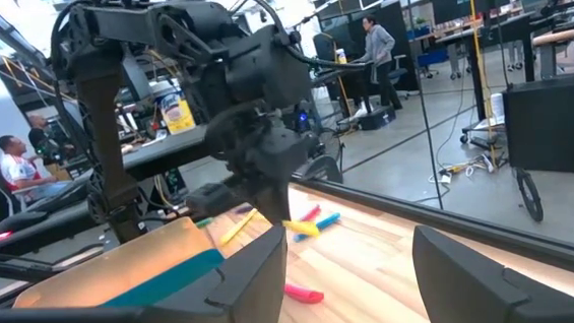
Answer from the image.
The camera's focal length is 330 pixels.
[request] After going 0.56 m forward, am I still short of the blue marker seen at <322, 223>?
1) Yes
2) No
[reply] 2
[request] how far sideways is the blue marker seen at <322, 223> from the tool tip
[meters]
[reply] Left by 0.009 m.
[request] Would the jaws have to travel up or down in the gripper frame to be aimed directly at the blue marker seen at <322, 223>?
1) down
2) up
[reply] 1
